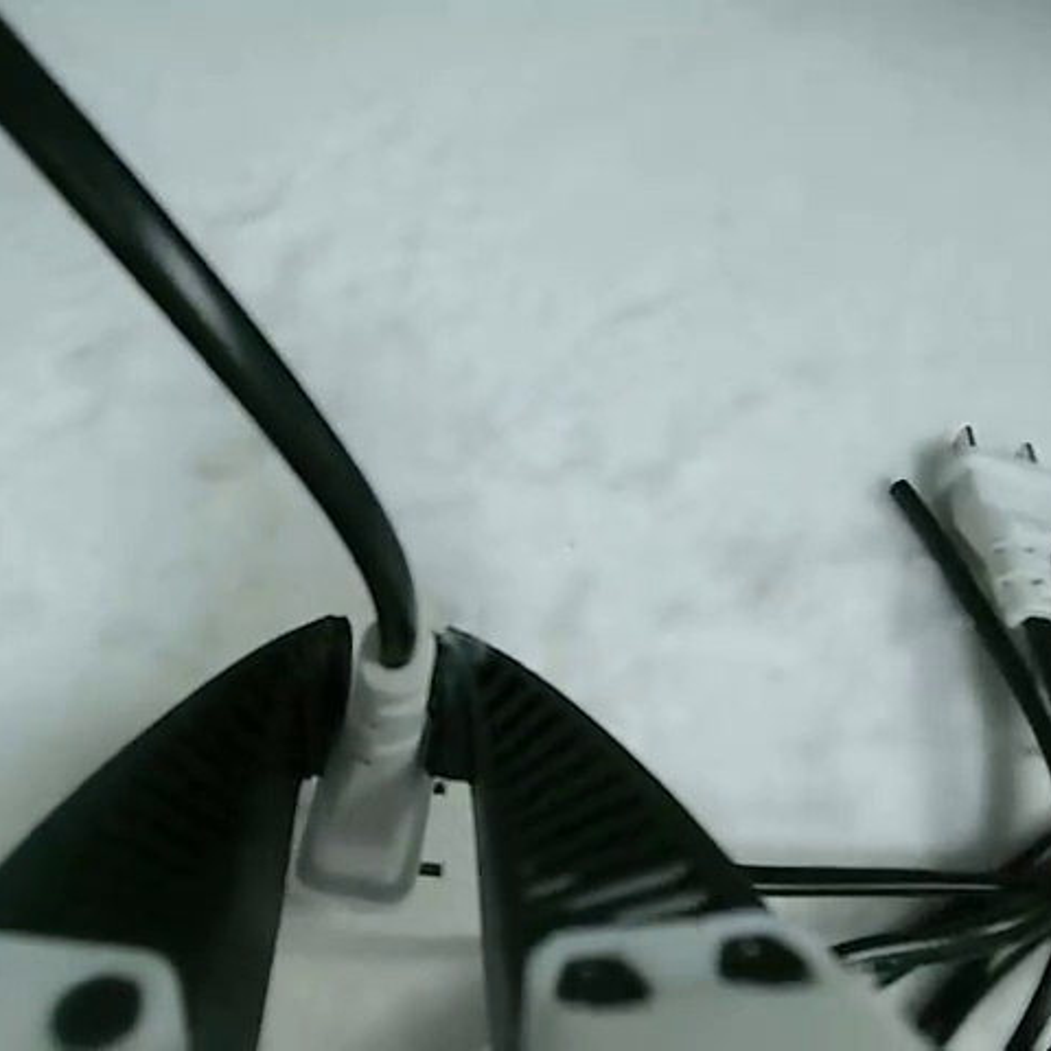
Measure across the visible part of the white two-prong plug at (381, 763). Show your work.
Physical span ≈ 1.2 cm
Endpoints: (334, 753), (430, 775)
Apparent span = √((430 − 334)² + (775 − 753)²) = 98 px
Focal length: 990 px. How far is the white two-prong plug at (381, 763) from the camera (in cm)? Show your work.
Distance from the camera = focal length × physical span ÷ apparent span = 990 × 1.2 ÷ 98 = 12.1 cm
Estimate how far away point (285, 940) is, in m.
0.155
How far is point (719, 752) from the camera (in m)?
0.175
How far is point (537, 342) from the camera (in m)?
0.234
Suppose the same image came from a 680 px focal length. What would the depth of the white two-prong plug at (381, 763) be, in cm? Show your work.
Distance from the camera = focal length × physical span ÷ apparent span = 680 × 1.2 ÷ 98 = 8.3 cm
